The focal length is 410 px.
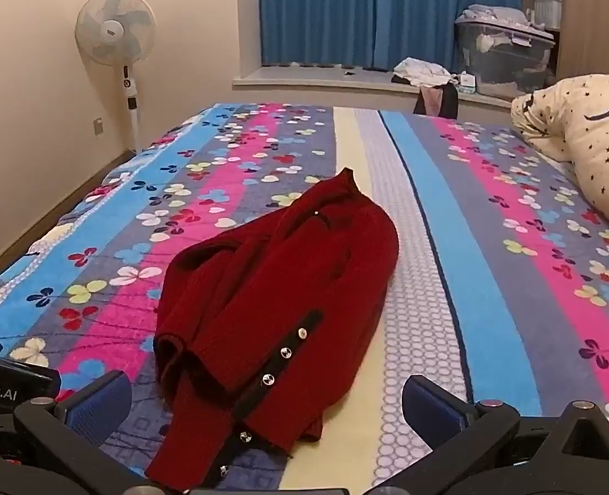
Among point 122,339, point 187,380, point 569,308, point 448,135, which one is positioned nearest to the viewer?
point 187,380

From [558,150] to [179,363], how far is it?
5.176 feet

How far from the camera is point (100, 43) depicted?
5.873 ft

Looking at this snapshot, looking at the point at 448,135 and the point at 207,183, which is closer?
the point at 207,183

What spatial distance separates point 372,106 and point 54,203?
1.768m

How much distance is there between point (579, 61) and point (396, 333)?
7.301 ft

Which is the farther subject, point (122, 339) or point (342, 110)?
point (342, 110)

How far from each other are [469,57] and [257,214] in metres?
2.119

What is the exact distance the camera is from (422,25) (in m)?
2.474

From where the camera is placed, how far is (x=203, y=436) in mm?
392

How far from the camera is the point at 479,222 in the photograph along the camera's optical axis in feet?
2.951

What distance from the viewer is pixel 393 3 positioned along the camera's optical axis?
2.425 metres

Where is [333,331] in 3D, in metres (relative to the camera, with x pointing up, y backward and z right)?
(-0.102, -0.503, 0.036)

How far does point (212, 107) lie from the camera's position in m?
1.738

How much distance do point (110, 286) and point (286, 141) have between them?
2.793ft

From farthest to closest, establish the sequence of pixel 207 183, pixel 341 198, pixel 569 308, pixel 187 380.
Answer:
pixel 207 183 → pixel 341 198 → pixel 569 308 → pixel 187 380

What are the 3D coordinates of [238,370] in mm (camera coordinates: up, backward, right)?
(-131, -428, -69)

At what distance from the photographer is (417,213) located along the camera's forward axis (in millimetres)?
911

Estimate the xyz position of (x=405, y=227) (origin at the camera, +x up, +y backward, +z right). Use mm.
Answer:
(42, -846, 209)

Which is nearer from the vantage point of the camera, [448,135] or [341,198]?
[341,198]

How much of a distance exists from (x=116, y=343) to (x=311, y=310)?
26.9cm

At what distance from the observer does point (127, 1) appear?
1711 millimetres

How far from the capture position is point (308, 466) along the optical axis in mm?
390
